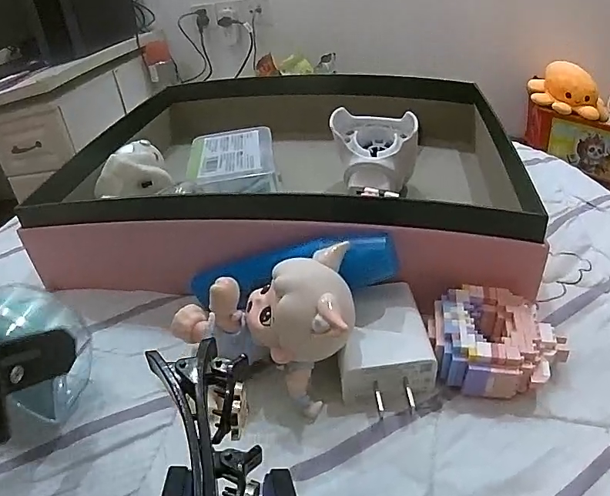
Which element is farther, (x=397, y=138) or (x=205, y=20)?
(x=205, y=20)

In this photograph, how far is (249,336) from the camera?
0.600ft

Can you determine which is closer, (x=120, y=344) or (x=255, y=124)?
(x=120, y=344)

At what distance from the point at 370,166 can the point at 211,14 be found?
1.27 meters

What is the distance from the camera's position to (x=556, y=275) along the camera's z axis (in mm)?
245

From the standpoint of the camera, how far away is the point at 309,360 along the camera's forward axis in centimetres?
17.7

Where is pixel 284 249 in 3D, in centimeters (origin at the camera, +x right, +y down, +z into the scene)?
(-0.9, 0.1, 21.2)

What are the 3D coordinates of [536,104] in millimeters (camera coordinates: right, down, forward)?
(573, -381, 1045)

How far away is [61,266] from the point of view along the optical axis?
9.96 inches

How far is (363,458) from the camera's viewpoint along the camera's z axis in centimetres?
16.0

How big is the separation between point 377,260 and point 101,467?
5.50 inches

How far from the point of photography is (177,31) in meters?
1.37

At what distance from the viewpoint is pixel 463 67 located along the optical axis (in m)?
1.23

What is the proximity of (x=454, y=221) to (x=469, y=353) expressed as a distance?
0.06 m

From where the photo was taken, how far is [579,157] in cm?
104.8

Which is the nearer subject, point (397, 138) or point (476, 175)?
point (397, 138)

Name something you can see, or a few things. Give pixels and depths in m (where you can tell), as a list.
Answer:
- black hair clip (215, 454)
- pink block model (496, 342): 0.190 m
- blue tube (372, 258): 0.196 m
- big-headed doll (280, 323): 0.171 m
- white charger (384, 357): 0.179 m

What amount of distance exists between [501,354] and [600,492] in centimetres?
6.8
